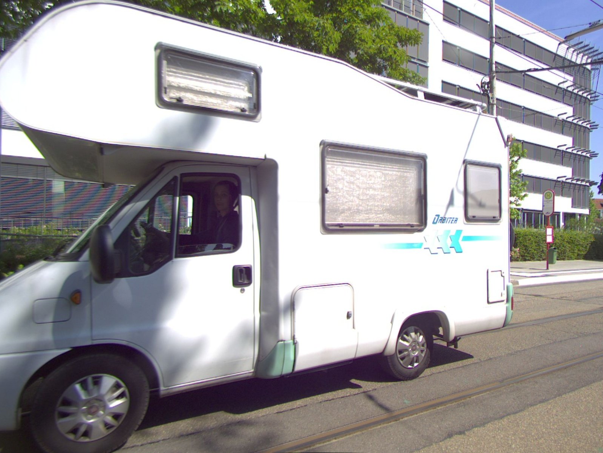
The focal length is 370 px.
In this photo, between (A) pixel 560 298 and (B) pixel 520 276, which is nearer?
(B) pixel 520 276

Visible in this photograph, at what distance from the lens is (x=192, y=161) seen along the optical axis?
2.72m

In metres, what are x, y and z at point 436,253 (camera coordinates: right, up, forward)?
(1.43, -0.27, 3.83)

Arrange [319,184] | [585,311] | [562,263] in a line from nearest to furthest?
1. [319,184]
2. [585,311]
3. [562,263]

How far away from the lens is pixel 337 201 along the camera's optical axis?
3.25 m

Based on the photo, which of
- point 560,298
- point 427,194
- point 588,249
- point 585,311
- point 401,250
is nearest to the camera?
point 401,250

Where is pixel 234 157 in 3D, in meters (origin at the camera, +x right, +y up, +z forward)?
(-0.50, 0.50, 2.83)

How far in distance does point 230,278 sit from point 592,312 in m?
7.84

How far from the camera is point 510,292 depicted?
4365mm

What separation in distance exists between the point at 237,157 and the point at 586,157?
50638 mm

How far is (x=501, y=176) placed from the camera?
14.3 ft

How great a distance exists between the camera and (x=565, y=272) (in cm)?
1486

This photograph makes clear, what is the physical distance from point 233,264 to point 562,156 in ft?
148

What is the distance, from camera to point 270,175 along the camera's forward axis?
3.19 meters

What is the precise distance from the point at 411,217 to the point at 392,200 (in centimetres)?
30

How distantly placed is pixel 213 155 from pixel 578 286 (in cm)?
1322

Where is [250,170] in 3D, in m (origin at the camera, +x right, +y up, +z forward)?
(-0.43, 0.45, 3.13)

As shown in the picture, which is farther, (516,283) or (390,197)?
(516,283)

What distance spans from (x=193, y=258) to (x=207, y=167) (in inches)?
27.9

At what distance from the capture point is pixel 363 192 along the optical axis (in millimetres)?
3376

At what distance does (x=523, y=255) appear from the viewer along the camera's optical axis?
4563 millimetres

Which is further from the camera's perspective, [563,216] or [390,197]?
[563,216]

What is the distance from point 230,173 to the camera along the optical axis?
3218 millimetres
